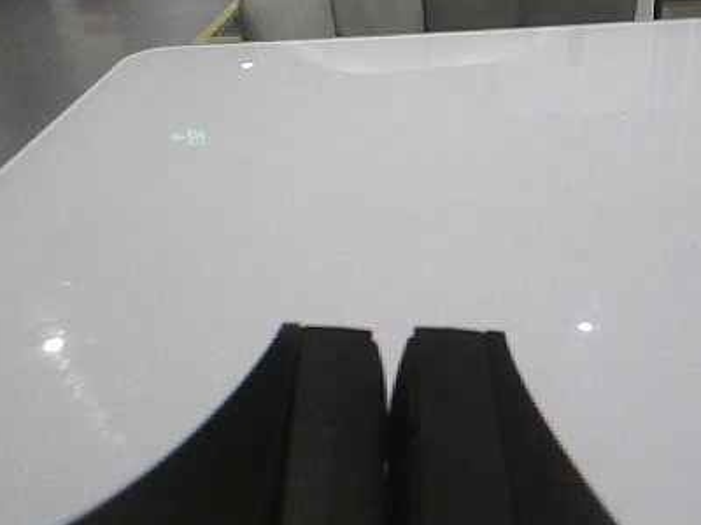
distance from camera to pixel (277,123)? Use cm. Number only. 68.8
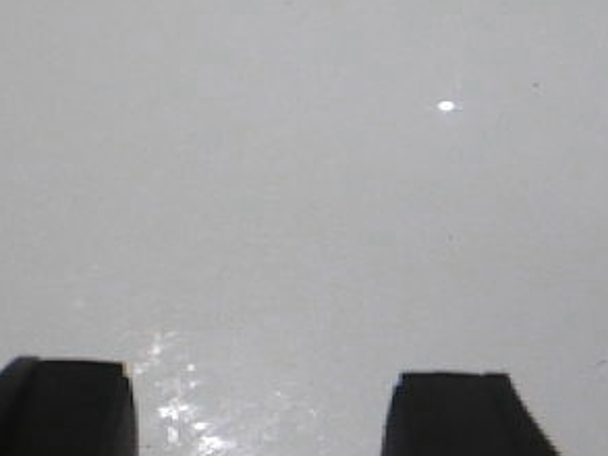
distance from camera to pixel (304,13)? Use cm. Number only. 65.1
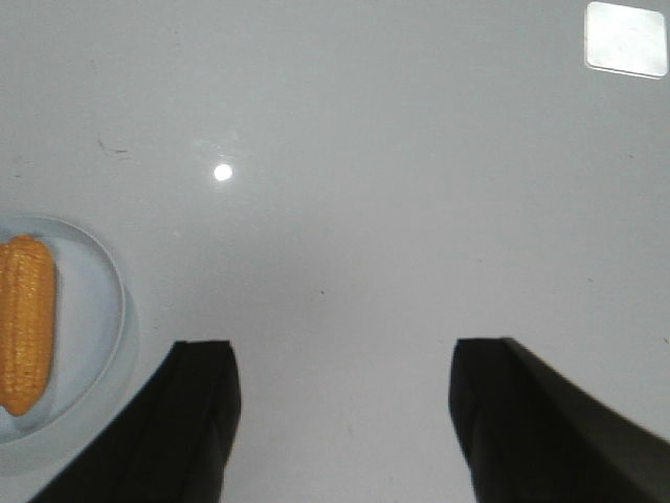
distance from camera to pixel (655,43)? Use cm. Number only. 56.9
